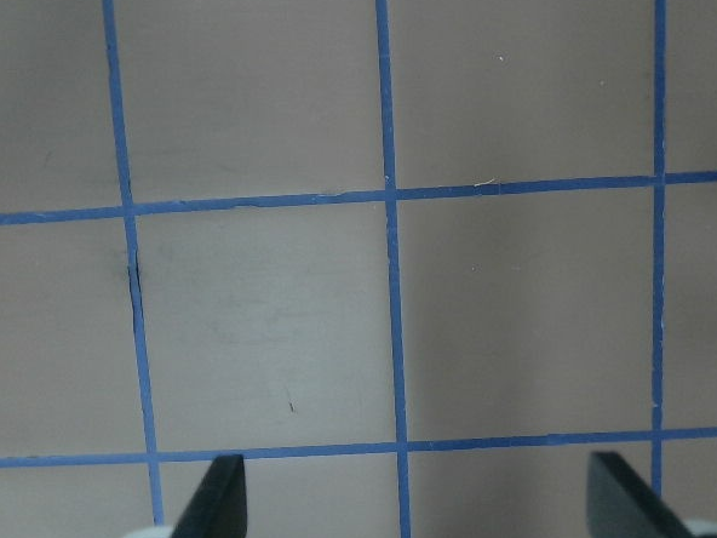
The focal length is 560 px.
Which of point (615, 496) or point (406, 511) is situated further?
point (406, 511)

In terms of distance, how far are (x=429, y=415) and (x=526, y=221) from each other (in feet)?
0.67

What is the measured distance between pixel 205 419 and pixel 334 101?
1.059ft

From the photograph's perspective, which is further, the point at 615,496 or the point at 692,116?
the point at 692,116

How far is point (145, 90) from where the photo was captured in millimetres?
505

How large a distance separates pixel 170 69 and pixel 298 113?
121 mm

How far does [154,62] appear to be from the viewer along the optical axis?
50.2 centimetres

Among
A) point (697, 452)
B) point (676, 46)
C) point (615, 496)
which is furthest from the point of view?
point (697, 452)

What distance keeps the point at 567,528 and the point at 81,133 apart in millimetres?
589

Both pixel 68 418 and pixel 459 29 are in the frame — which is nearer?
pixel 459 29

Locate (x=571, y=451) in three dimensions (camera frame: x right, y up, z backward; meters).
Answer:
(0.202, -0.173, -0.530)

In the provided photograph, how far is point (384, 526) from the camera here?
548 mm

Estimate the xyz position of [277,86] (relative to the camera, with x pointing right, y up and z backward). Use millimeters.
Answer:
(-72, 163, -500)

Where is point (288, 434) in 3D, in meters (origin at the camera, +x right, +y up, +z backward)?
(-0.067, -0.158, -0.540)

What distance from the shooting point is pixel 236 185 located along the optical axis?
1.682 ft

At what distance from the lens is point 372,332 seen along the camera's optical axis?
1.723 feet

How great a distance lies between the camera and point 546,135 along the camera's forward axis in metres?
0.50

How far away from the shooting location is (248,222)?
0.52 m

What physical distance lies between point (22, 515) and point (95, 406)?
0.14 m

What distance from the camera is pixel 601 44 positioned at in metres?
0.48

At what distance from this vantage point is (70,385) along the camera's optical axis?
0.54 metres

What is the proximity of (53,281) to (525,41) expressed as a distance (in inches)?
19.01

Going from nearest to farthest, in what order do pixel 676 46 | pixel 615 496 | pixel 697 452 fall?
pixel 615 496 < pixel 676 46 < pixel 697 452
